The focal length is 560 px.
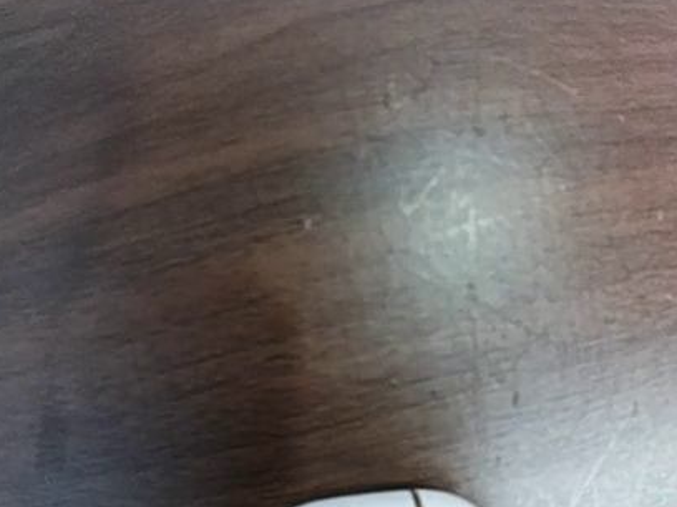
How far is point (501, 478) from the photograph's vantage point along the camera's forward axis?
0.093m

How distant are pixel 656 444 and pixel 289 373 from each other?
73 mm

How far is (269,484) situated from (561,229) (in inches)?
2.77

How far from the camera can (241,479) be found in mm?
93

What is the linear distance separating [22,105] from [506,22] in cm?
9.7

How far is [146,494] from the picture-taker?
9.2 centimetres

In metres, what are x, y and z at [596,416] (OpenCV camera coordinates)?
(0.048, 0.030, 0.094)

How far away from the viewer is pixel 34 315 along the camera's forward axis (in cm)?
9.5

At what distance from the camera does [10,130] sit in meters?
0.098

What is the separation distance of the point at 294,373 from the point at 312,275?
0.017 meters

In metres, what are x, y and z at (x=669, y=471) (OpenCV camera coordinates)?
(0.067, 0.043, 0.093)

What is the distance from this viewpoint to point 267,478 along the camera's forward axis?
0.304ft

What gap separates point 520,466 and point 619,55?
85 mm

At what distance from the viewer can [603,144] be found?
0.324ft

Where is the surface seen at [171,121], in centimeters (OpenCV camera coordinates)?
(-3.1, -2.5, 9.9)

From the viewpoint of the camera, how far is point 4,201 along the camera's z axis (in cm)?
9.7

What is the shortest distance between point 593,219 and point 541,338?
0.025 metres

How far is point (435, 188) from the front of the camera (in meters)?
0.098
